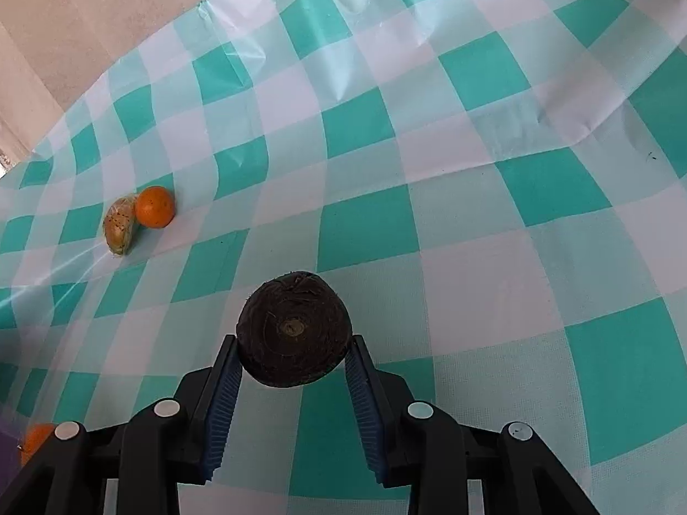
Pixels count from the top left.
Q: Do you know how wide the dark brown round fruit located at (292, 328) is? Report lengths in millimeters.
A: 40mm, roughly.
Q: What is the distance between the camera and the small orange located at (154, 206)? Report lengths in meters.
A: It's roughly 0.304m from the lens.
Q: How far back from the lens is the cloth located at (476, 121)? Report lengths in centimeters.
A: Its depth is about 19.7cm.
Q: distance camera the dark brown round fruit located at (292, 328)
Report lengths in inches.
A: Maybe 4.5in.
